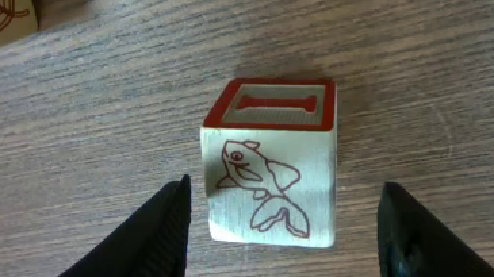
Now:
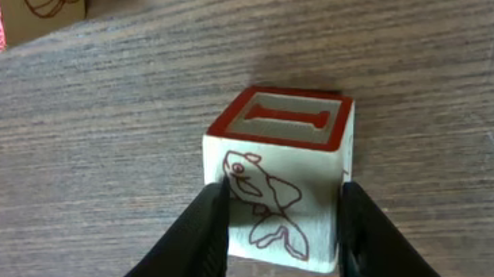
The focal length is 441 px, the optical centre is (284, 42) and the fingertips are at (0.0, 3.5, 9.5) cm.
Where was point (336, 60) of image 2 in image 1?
[275, 47]
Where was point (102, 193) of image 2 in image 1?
[77, 196]
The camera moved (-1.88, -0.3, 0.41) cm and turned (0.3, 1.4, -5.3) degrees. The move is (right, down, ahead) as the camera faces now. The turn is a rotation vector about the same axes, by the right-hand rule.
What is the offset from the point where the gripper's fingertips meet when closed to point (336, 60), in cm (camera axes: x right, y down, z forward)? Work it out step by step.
Same point in image 1: (275, 47)
Lens distortion: small
Corrected for the turn = (275, 47) rotated by (-0.3, -1.4, 5.3) degrees = (264, 48)
Shift in x = 264 − 336 = -72 px
Pixels from centre = 264 − 284 = -20 px
Depth = (focal length × move right − pixels from centre × move ahead) ÷ shift = (441 × (-1.88) − (-20) × 0.41) ÷ (-72) = (-829.08 − (-8.2)) ÷ (-72) = -820.88 ÷ (-72) = 11.4 cm
Right of the camera = (x − centre x) × depth ÷ focal length = (336 − 284) × 11.4 ÷ 441 = 1.3 cm
Down from the camera = (y − centre y) × depth ÷ focal length = (60 − 42) × 11.4 ÷ 441 = 0.5 cm
From the fingertips = (right, down, depth) − fingertips = (1.3, 0.5, 11.4) − (0.0, 3.5, 9.5) = (1.3, -3.0, 1.9) cm
Would closing now pinch that exact spot? no
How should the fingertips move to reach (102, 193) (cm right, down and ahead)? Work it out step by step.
Same point in image 1: (77, 196)
Lens distortion: small
Corrected for the turn = (77, 196) rotated by (-0.3, -1.4, 5.3) degrees = (50, 180)
Shift in x = 50 − 102 = -52 px
Pixels from centre = 50 − 284 = -234 px
Depth = (focal length × move right − pixels from centre × move ahead) ÷ shift = (441 × (-1.88) − (-234) × 0.41) ÷ (-52) = (-829.08 − (-95.94)) ÷ (-52) = -733.14 ÷ (-52) = 14.1 cm
Right of the camera = (x − centre x) × depth ÷ focal length = (102 − 284) × 14.1 ÷ 441 = -5.8 cm
Down from the camera = (y − centre y) × depth ÷ focal length = (193 − 42) × 14.1 ÷ 441 = 4.8 cm
From the fingertips = (right, down, depth) − fingertips = (-5.8, 4.8, 14.1) − (0.0, 3.5, 9.5) = (-5.8, 1.3, 4.6) cm
Would closing now pinch that exact spot? no
